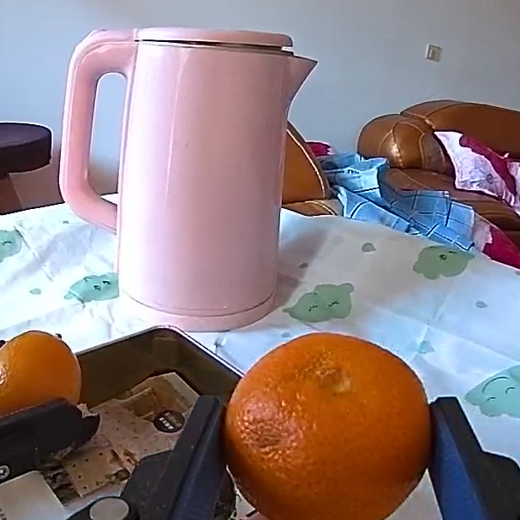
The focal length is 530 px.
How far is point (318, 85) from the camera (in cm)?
257.2
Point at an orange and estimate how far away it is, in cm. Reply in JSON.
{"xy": [328, 420], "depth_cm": 9.9}
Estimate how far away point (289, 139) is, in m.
1.364
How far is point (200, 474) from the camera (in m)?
0.088
